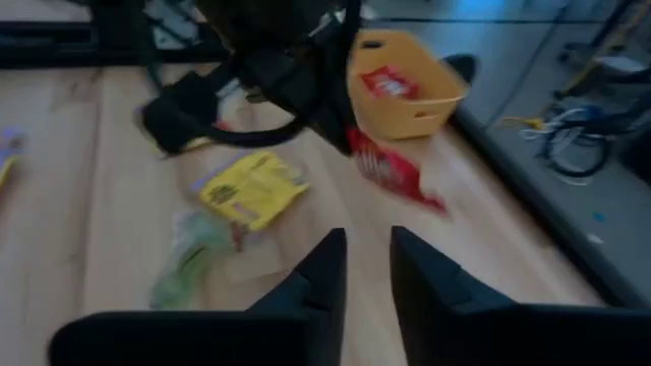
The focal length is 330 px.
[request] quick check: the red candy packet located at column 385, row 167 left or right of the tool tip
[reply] Right
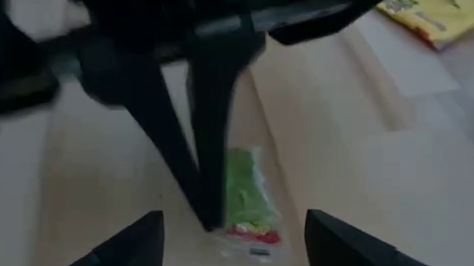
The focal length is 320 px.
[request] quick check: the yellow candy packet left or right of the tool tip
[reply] Right
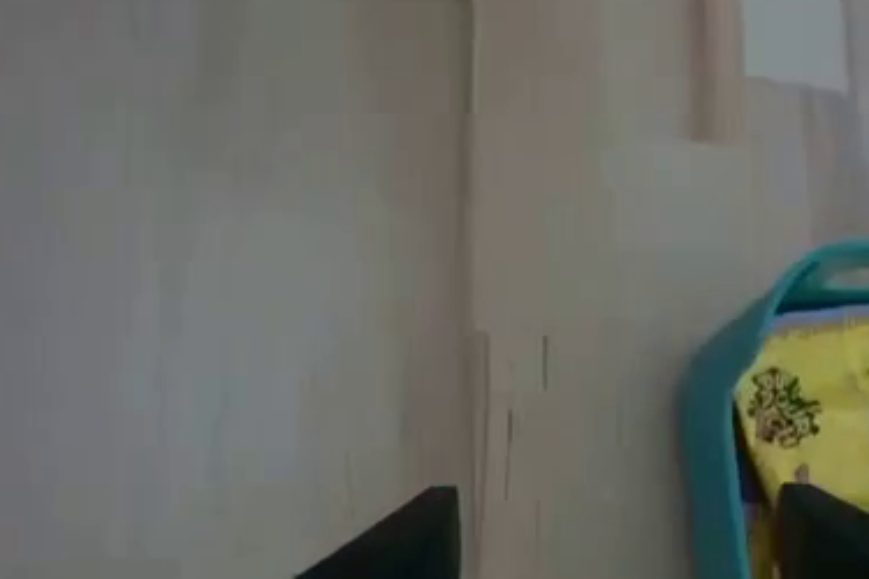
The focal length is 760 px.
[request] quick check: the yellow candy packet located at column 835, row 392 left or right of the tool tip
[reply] Right
